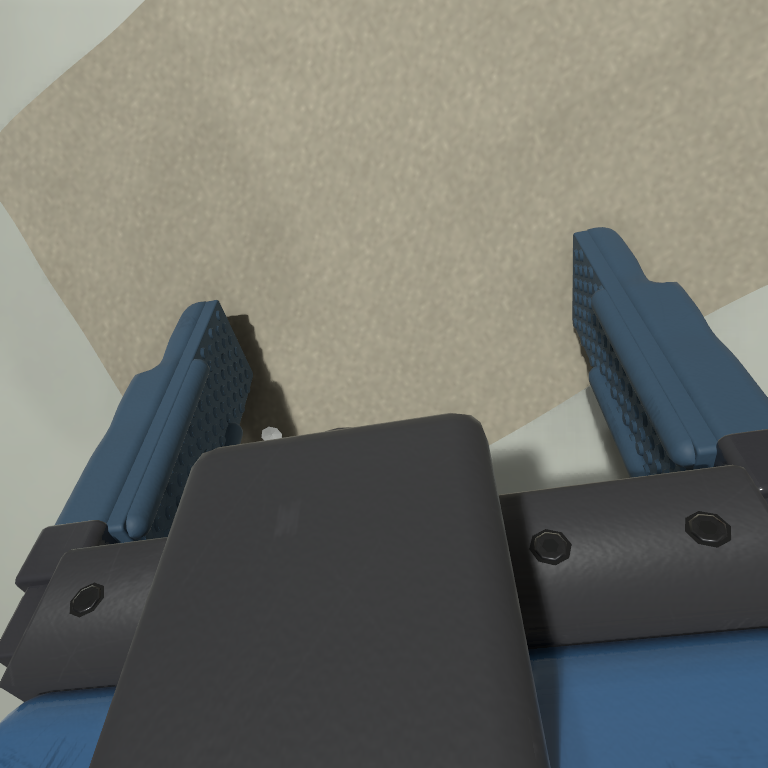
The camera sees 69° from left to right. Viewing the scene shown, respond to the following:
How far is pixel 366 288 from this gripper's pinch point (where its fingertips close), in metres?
0.013

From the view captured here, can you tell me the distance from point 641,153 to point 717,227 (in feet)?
0.094

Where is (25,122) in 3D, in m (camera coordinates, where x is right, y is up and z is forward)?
(-0.105, 0.076, 0.164)

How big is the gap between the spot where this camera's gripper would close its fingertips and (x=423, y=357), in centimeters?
1.8

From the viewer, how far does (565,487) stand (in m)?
0.073

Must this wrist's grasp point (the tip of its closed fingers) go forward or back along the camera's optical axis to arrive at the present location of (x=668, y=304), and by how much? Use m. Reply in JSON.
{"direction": "back", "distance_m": 0.046}

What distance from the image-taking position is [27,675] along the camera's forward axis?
6.8 centimetres

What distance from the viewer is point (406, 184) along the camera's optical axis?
15.7cm

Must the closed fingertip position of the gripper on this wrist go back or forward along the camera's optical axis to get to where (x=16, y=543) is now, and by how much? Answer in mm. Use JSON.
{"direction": "forward", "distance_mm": 37}

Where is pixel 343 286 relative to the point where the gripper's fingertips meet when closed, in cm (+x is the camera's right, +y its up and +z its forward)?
(-1.6, 0.8, 0.7)

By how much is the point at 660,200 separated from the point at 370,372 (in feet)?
0.305

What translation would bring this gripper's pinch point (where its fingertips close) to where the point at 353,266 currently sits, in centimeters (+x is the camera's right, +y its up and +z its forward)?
(-1.3, 1.3, 0.6)

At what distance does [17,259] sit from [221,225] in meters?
0.067

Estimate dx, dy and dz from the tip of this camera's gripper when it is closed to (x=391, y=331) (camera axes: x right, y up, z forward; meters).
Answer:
(-0.002, -0.005, 0.009)

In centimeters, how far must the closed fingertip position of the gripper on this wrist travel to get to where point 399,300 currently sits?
0.8

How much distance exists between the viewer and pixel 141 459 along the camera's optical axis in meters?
0.110

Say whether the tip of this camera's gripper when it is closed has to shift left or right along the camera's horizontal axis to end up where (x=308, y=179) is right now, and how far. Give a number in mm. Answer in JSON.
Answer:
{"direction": "left", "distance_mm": 25}

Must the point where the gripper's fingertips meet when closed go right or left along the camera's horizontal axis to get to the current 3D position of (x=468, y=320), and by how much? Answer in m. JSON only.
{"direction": "right", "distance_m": 0.021}

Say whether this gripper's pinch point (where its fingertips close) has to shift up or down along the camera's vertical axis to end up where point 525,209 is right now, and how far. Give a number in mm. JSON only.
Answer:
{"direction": "up", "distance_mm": 28}

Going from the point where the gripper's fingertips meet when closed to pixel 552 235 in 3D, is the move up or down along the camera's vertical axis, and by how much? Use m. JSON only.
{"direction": "up", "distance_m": 0.020}
